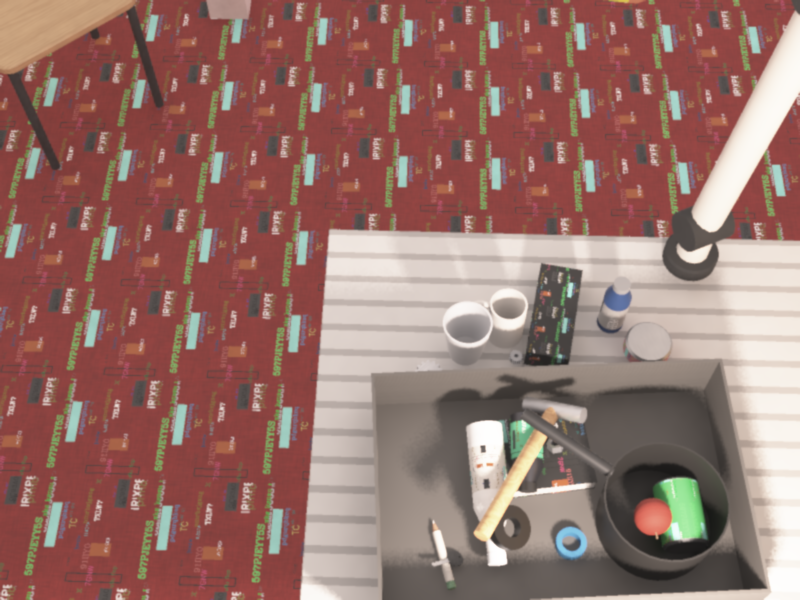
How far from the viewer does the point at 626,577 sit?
1792 millimetres

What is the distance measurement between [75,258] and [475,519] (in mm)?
1778

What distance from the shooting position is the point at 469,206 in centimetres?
325.5

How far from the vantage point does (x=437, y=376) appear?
6.111ft

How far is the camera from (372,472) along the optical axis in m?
1.890

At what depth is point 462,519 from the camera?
184.4 cm

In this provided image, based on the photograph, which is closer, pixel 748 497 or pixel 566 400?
pixel 748 497

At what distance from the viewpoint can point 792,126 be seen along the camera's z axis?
3397 millimetres

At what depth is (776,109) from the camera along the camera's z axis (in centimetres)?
162.9

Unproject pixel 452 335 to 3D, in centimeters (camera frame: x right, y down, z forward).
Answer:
(9.6, 6.5, 199.5)

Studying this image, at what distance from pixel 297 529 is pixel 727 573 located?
1.261m

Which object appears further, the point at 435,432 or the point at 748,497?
the point at 435,432

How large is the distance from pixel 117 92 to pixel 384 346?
187.1 centimetres

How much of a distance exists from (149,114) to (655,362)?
6.950 ft

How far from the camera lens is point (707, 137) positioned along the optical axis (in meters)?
3.378

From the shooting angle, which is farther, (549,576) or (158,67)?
(158,67)

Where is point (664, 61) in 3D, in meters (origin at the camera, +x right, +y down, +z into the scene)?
(0.858, -0.774, 3.535)

